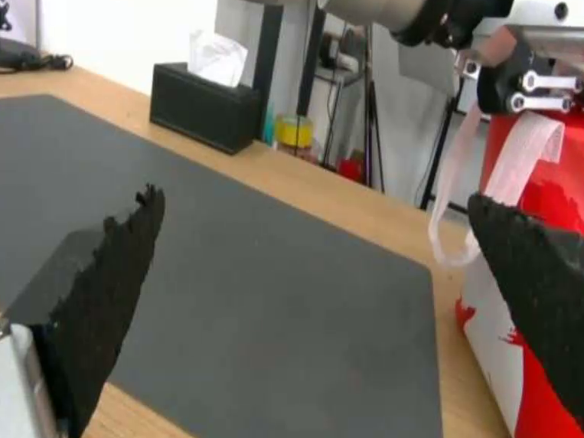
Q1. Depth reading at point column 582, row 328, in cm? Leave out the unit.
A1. 8.5

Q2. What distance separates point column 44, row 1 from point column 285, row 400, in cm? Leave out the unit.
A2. 115.9

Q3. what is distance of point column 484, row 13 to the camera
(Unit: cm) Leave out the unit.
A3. 29.1

